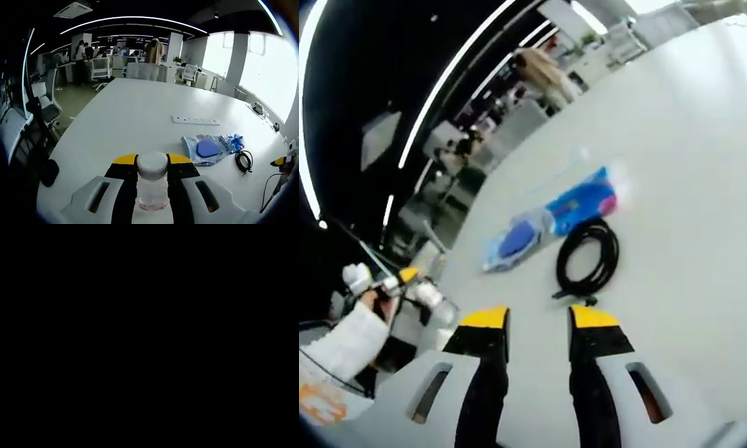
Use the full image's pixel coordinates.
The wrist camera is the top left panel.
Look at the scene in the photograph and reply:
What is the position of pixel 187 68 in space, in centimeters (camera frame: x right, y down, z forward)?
(116.0, -138.7, 289.5)

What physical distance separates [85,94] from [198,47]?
5.335 metres

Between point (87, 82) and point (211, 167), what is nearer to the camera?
point (211, 167)

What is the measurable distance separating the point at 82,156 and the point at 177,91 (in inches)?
29.51

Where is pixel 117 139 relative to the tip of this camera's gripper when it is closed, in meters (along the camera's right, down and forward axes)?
(-0.114, 0.045, 0.184)

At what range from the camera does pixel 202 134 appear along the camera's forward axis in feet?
1.235

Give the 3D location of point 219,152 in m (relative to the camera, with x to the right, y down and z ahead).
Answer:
(0.251, 0.153, 0.283)

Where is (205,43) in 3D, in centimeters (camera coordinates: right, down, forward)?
(248.6, -315.9, 332.5)

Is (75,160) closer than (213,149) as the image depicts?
Yes

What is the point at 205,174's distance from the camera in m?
0.222

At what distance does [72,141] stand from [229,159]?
1.915 ft

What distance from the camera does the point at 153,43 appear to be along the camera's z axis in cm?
214.9

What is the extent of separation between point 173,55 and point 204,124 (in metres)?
5.745

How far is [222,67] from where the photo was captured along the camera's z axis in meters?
2.506

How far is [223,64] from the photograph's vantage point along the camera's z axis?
8.001 feet

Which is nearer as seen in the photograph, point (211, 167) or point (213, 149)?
point (211, 167)

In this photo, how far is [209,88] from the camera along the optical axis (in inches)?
129.13

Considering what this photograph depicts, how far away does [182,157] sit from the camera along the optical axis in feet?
0.304

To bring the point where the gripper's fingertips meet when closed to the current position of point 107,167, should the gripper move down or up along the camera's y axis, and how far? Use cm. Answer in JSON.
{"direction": "down", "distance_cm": 10.4}

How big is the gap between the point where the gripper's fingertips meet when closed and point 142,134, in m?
0.226

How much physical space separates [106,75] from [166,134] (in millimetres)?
2362

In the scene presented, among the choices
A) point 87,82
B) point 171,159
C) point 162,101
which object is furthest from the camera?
point 87,82

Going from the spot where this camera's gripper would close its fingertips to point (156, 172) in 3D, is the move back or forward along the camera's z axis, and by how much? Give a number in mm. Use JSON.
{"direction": "back", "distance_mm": 44}

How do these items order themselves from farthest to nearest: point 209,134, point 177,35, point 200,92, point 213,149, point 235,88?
point 177,35
point 235,88
point 200,92
point 209,134
point 213,149

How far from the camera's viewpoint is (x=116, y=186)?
0.048m

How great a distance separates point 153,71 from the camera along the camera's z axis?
0.987 metres

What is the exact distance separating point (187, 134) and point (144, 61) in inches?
104.92
